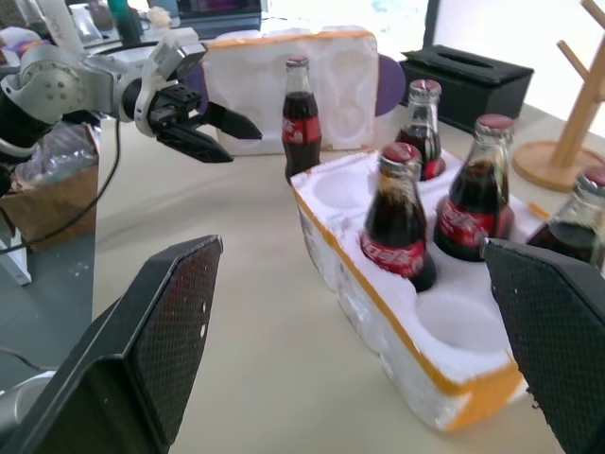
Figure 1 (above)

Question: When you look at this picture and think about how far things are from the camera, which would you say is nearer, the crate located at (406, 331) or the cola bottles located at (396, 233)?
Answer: The crate.

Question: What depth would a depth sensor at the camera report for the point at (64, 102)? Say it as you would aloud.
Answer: Thirty-seven centimetres.

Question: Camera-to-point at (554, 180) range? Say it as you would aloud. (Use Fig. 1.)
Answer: Fifty-two centimetres.

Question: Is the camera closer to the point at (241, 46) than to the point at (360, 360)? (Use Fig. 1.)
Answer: No.

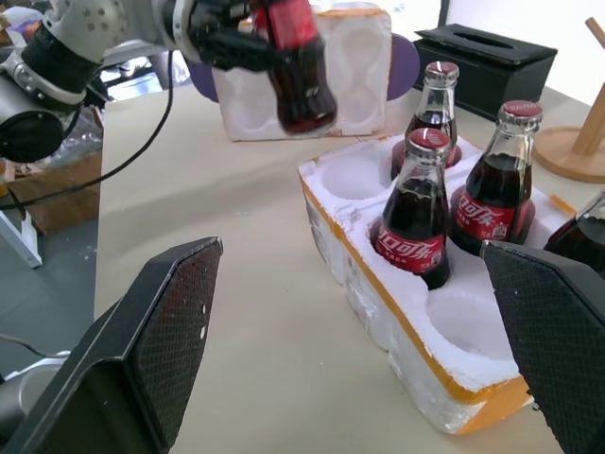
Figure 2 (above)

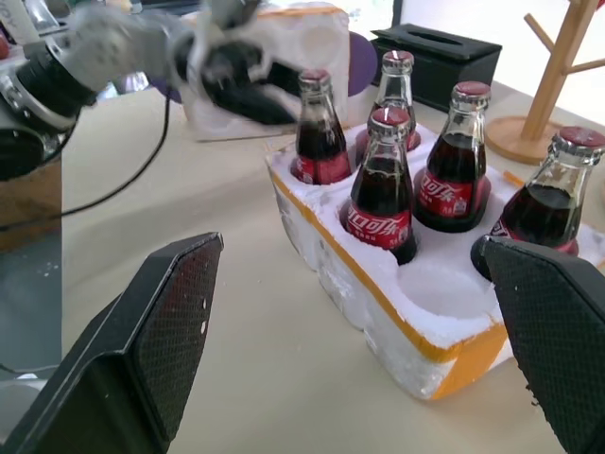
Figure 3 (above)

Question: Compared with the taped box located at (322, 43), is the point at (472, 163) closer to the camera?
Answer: Yes.

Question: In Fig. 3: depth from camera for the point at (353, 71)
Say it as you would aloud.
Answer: Sixty-one centimetres.

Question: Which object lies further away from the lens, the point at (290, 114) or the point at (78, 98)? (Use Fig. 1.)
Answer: The point at (290, 114).

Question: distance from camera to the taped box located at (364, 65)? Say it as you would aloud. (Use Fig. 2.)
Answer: Fifty-two centimetres.

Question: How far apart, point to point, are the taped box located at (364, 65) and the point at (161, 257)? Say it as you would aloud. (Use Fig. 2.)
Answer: Fifty-two centimetres.

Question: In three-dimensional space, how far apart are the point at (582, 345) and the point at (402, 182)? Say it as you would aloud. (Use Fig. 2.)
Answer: Twenty centimetres.

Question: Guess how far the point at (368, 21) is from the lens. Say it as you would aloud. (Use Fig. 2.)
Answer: Forty-nine centimetres.

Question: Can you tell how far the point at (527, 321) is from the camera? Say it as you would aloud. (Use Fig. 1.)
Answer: Eight centimetres.

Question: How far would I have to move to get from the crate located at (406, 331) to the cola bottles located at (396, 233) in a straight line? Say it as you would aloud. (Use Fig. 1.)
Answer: Seven centimetres.

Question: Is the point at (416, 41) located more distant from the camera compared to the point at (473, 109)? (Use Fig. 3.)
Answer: Yes.

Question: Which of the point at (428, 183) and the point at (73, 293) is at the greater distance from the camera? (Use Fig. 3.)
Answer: The point at (73, 293).

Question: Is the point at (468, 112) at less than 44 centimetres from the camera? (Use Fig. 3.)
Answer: Yes.

